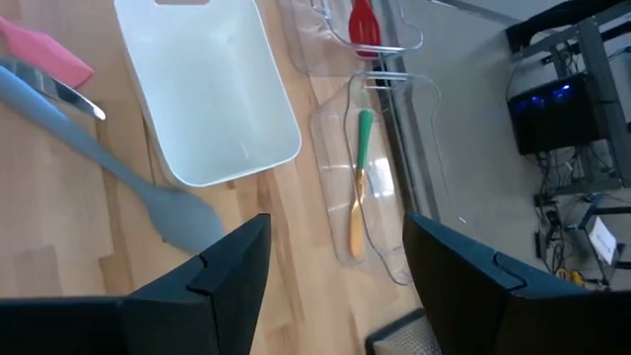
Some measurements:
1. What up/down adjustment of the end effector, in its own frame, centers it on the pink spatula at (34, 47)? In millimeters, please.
62 up
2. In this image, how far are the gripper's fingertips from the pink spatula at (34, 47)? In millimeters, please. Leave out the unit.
361
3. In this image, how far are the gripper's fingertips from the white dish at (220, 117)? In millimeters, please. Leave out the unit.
316
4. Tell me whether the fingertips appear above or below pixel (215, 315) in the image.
above
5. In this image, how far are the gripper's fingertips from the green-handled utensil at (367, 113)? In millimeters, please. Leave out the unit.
420
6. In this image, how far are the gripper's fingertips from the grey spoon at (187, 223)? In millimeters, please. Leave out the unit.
283
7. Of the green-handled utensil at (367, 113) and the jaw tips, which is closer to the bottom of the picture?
the jaw tips
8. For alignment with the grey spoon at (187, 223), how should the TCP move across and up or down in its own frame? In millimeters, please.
148 left / 116 down
